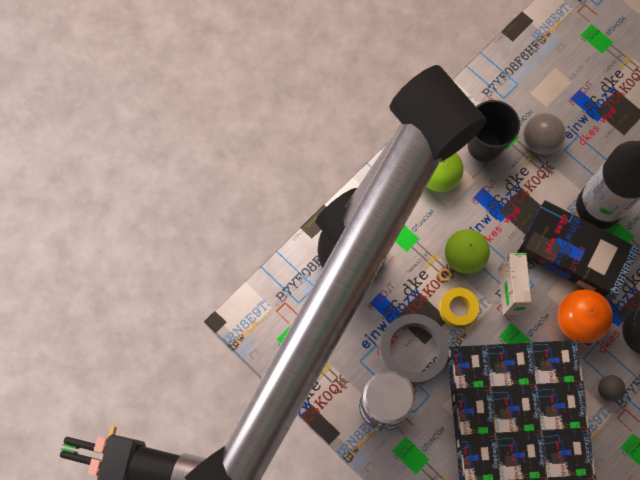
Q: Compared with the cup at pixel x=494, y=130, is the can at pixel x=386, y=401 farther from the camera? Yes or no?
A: No
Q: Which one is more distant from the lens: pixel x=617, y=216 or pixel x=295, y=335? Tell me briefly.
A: The farther one is pixel x=617, y=216.
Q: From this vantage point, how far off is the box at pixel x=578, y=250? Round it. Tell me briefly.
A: Somewhere near 1.6 meters.
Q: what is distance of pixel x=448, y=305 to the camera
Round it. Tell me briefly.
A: Depth: 1.6 meters.
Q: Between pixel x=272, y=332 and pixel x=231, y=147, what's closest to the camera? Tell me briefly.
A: The closer one is pixel x=272, y=332.
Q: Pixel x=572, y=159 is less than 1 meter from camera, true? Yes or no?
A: No
